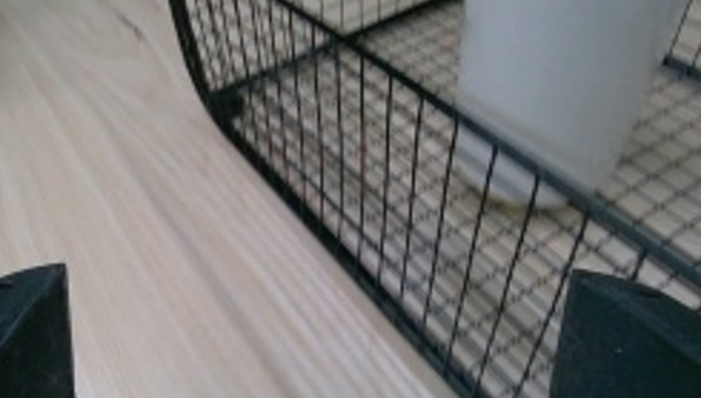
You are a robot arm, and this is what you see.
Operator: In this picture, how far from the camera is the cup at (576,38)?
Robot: roughly 21.0 centimetres
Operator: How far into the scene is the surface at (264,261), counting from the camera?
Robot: roughly 26.2 centimetres
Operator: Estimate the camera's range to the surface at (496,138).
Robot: roughly 15.0 centimetres
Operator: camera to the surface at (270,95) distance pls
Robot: roughly 34.7 centimetres
